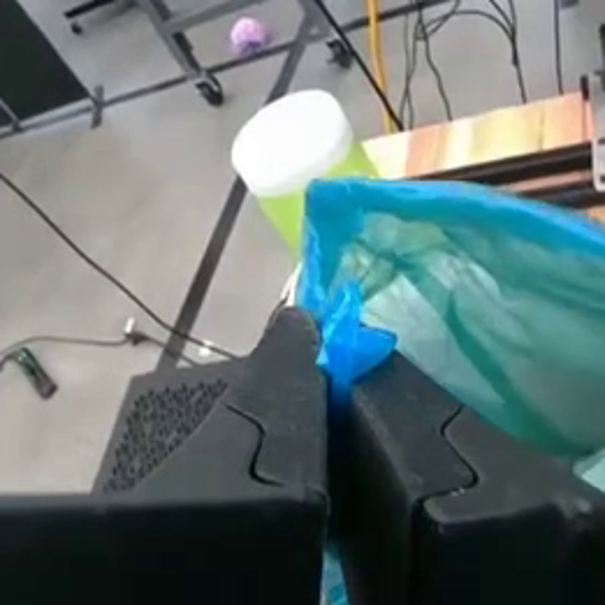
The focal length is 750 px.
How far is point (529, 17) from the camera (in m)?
2.416
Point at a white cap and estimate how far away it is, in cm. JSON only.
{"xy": [295, 137], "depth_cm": 64.7}
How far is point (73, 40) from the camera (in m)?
4.725
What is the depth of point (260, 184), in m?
0.650
